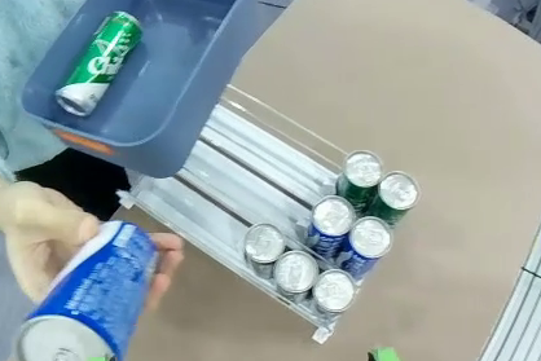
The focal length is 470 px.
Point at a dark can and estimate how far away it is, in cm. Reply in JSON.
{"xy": [359, 180], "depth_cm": 57.3}
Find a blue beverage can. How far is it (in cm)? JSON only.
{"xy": [369, 237], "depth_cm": 54.6}
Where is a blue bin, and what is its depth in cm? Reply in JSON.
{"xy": [194, 12], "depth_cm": 59.3}
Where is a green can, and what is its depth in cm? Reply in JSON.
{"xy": [117, 38], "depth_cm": 52.9}
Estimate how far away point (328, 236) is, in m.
0.553
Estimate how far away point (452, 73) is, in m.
0.784
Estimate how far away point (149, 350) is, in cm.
65.6
